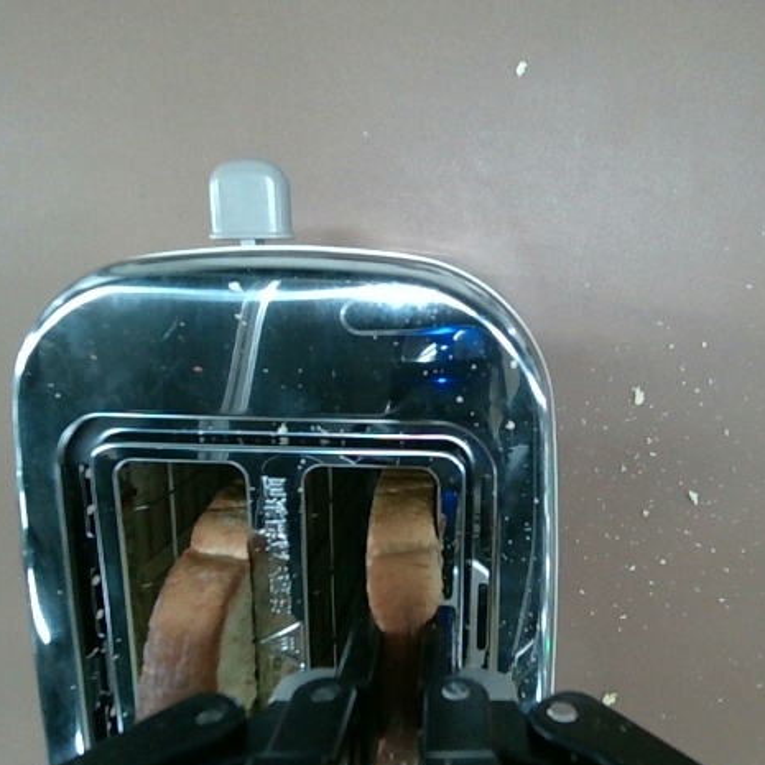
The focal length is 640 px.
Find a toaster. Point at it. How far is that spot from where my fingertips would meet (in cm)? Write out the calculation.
Where the fingertips would meet: at (404, 642), depth ≈ 16.4 cm
Toaster: at (287, 370), depth ≈ 16.0 cm
Forward = object depth − fingertip depth = 16.0 − 16.4 = -0.4 cm
Right of the fingertips ≈ -2.9 cm
Down from the fingertips ≈ -7.0 cm
Distance = √(forward² + right² + down²) = √((-0.4)² + (-2.9)² + (-7.0)²) = 7.6 cm
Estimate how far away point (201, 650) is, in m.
0.150
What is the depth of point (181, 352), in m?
0.160
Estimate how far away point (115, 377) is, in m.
0.162
